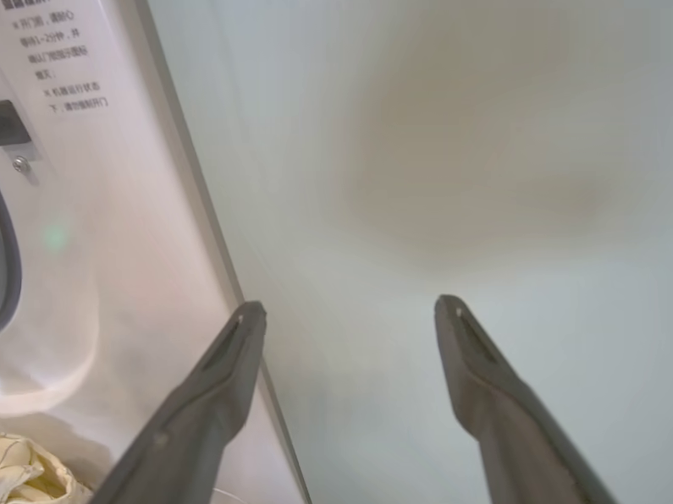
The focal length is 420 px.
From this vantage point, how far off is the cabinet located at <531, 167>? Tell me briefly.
Approximately 0.17 metres.
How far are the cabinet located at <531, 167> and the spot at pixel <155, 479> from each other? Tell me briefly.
roughly 0.16 metres
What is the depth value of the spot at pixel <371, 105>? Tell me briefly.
That's 0.16 metres.
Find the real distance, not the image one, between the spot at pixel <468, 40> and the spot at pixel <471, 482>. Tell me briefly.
0.31 metres or so.
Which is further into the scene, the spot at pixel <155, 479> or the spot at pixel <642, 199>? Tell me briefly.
The spot at pixel <642, 199> is the more distant one.
